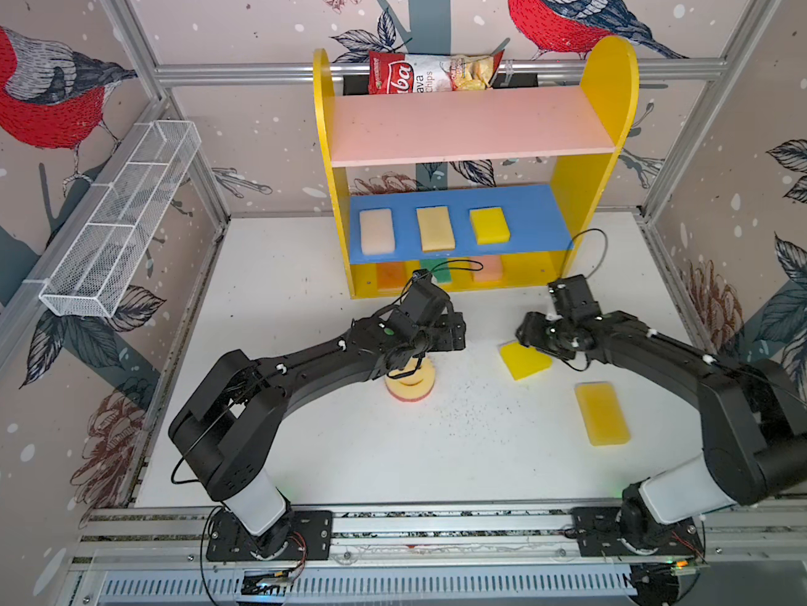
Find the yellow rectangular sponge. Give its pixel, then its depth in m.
(603, 415), 0.871 m
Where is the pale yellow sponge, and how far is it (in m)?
(437, 232), 0.980 m
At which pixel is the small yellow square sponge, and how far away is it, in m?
(490, 224), 0.995 m
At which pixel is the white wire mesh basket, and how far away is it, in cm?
(100, 267), 72.5 cm
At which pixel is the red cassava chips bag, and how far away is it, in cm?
(389, 72), 87.9 cm
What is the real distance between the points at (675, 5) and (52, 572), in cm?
146.3
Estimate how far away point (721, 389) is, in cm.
46.1
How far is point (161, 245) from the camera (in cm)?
100.6
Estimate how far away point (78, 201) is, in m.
0.748
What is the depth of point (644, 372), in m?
0.592
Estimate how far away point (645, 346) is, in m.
0.587
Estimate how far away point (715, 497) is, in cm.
51.4
